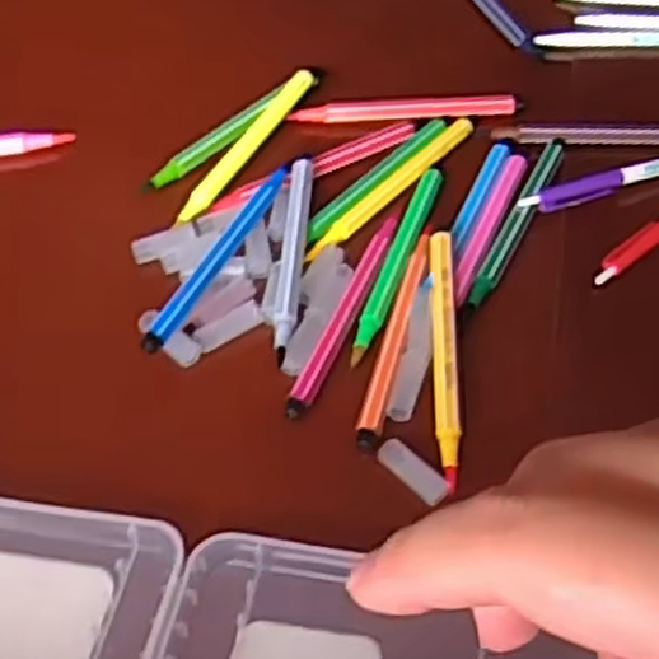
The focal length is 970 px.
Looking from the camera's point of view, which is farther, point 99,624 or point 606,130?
point 606,130

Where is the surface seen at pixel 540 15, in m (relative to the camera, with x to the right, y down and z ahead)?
(0.121, -0.180, 0.563)

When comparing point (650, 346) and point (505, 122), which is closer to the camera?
point (650, 346)

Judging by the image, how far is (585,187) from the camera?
463mm

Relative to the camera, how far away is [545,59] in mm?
540

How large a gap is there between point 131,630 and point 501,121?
31.1 centimetres

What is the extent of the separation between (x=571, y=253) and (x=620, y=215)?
3.2 centimetres

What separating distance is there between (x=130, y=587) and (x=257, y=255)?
167mm

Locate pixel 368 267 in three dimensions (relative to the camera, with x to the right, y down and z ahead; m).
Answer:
(0.018, -0.028, 0.444)

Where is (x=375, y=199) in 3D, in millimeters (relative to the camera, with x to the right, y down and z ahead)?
(22, -62, 469)

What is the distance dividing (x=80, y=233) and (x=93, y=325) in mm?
54

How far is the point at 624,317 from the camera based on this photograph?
0.421 m

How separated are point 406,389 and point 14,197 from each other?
0.729 ft

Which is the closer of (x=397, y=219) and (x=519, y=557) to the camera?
(x=519, y=557)

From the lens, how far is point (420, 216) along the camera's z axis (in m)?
0.462

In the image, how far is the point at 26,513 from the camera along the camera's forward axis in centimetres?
37.5

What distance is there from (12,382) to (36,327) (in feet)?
0.088

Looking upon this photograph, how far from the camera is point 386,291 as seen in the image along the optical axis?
433mm

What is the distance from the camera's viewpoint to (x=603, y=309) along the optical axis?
42.5 cm

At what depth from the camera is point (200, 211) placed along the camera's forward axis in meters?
0.476

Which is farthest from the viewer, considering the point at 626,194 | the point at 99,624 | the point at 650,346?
the point at 626,194

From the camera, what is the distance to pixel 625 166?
471 millimetres

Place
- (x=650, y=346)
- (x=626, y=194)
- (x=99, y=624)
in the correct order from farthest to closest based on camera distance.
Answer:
1. (x=626, y=194)
2. (x=650, y=346)
3. (x=99, y=624)
